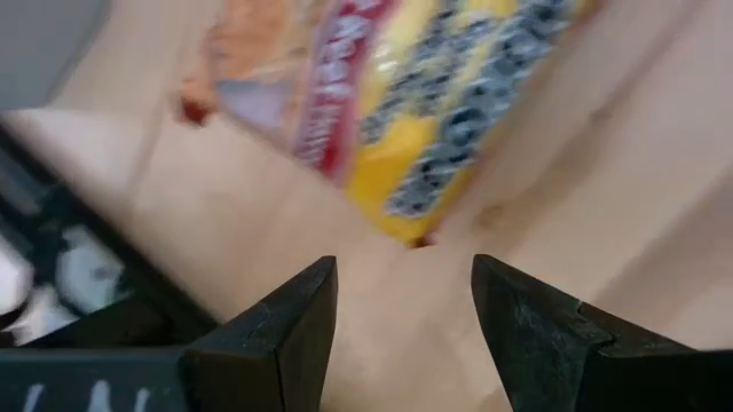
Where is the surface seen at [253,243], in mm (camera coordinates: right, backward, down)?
(-68, -217, 20)

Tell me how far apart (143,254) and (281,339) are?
233 millimetres

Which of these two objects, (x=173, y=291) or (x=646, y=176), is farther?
(x=173, y=291)

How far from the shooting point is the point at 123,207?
250mm

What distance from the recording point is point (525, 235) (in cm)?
16.3

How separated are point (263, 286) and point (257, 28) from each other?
14.9 cm

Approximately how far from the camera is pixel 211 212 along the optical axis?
223 mm

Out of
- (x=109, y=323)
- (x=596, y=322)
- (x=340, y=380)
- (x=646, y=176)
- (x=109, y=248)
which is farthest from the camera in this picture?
(x=109, y=248)

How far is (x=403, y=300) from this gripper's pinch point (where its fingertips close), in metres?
0.087

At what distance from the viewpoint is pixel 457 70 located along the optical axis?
11.9cm

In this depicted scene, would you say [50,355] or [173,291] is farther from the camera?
[173,291]

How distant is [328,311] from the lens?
9.8 cm

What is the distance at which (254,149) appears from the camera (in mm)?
202

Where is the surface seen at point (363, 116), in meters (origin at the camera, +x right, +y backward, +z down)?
(-0.002, -0.125, -0.031)

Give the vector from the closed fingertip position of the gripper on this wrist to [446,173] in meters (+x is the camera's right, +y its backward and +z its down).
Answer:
(0.017, -0.021, -0.032)

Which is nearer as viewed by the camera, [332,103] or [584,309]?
[584,309]

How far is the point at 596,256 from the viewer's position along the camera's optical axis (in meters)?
0.155

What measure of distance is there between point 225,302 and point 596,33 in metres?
0.239

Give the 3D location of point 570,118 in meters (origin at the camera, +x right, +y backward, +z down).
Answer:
(0.080, -0.147, -0.036)

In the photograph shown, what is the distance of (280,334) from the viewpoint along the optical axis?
6.2 cm

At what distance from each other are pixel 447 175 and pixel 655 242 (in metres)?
0.091

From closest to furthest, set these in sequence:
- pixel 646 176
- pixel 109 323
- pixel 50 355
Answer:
1. pixel 50 355
2. pixel 646 176
3. pixel 109 323

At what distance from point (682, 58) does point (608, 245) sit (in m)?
0.073

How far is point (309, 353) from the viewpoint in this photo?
8.1 cm

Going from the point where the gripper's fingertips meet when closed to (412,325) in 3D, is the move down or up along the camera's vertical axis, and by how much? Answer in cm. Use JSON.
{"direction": "down", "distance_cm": 4.1}

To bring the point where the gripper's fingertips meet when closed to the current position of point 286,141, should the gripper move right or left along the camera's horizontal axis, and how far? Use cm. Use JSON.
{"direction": "left", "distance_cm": 3.9}
